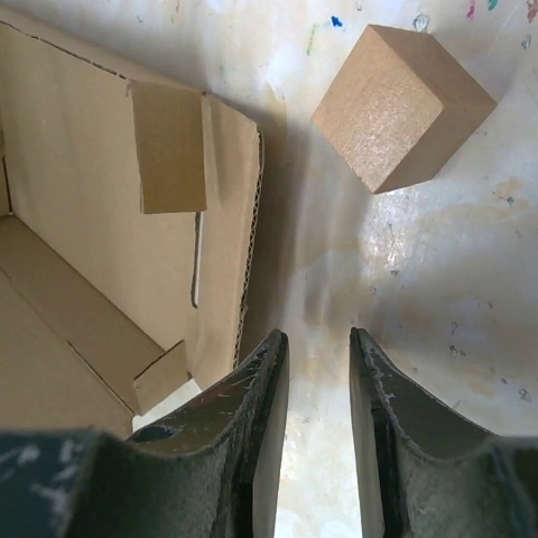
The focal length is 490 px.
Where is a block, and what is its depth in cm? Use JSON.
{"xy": [402, 109], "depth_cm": 9.5}
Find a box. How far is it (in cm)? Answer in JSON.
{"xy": [39, 319], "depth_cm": 25.4}
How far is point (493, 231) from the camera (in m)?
0.117
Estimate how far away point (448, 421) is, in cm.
8.0
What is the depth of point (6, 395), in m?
0.222
